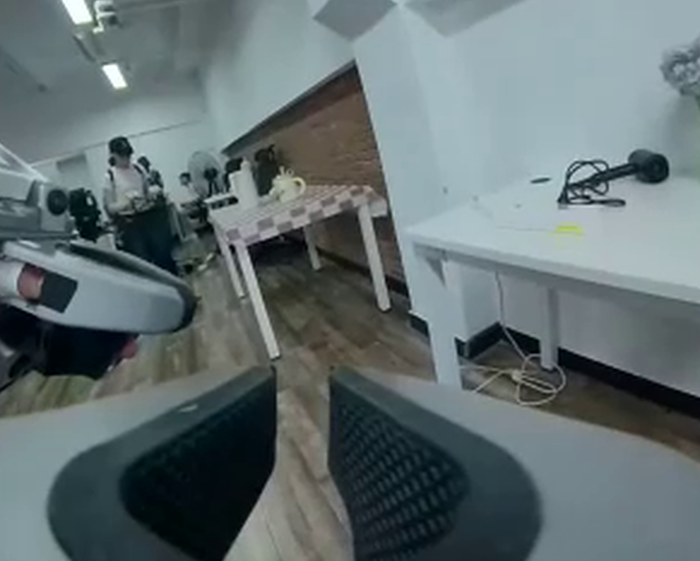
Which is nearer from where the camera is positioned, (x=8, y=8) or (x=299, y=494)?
(x=299, y=494)

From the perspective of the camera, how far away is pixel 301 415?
5.269ft

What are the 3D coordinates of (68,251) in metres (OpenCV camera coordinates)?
(-0.178, -0.010, 0.193)

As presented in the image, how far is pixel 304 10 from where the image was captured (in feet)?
6.063

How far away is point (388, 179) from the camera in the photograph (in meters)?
1.719

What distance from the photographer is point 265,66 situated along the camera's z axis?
272.3cm

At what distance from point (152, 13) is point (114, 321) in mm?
4795

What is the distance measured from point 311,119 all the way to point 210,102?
3350mm

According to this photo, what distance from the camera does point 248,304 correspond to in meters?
2.869

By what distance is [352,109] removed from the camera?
212.0 cm

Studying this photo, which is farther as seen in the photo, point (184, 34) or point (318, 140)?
point (184, 34)

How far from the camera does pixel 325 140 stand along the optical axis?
2608mm

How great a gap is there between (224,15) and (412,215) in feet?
11.283

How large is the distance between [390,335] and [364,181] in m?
1.012

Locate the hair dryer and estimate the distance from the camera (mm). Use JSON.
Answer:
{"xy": [641, 167], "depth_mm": 784}

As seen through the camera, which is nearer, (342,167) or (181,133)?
(342,167)

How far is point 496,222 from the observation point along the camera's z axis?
85.5cm

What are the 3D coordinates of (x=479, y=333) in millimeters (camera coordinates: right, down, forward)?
(583, 249, 1657)
